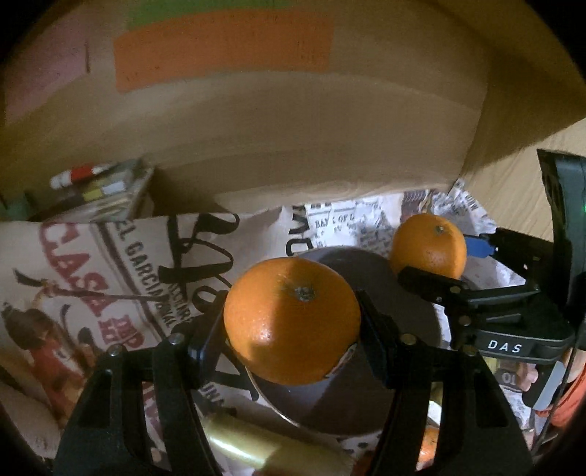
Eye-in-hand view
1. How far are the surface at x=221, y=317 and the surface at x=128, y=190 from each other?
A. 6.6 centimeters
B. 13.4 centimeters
B. 13.4 centimeters
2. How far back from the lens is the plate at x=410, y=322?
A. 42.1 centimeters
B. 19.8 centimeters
B. 19.8 centimeters
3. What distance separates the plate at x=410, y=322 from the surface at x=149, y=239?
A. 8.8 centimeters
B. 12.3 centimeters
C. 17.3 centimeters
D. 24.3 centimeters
D. 24.3 centimeters
